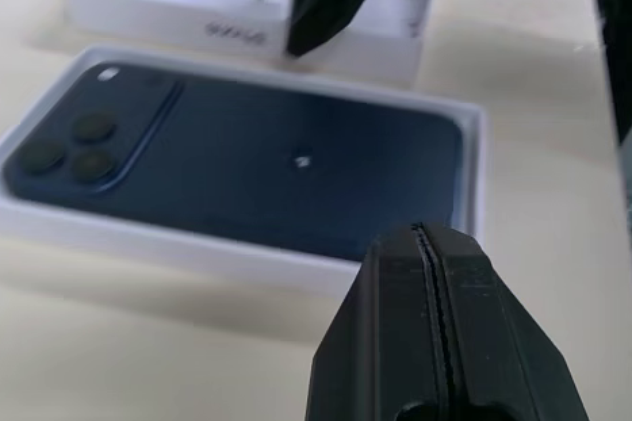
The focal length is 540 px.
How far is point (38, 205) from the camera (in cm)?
17.0
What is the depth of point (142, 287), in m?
0.169
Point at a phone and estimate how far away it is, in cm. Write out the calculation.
Position in the image: (280, 168)
Opposite edges: (38, 125), (458, 198)
Size in the image = √((458 - 38)² + (198 - 125)²) = 426 px
True size ≈ 14.9 cm
Depth = focal length · true size / size in the image = 540 · 14.9 / 426 = 18.9 cm
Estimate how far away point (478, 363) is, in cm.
6.1
